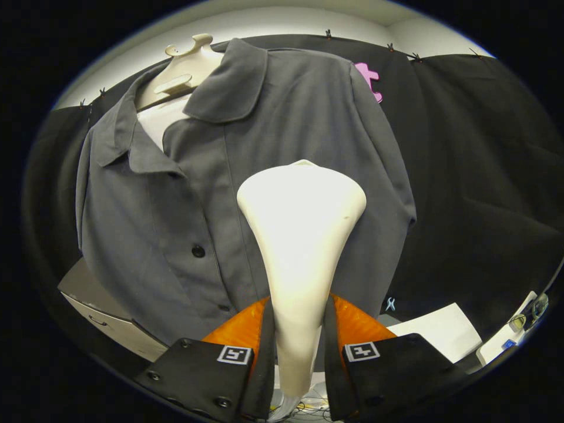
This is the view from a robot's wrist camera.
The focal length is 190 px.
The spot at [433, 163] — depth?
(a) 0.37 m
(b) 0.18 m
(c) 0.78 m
c
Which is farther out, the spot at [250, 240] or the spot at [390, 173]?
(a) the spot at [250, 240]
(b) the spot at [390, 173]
a
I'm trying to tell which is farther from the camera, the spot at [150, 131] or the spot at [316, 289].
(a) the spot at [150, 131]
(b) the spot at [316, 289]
a
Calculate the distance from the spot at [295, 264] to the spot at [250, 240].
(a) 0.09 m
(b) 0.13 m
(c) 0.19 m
a
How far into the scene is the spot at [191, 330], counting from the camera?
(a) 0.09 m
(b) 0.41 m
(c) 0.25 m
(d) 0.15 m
c
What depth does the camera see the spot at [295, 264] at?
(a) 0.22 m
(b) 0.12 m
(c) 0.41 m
b
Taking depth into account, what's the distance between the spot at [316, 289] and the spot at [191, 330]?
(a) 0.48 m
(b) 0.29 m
b
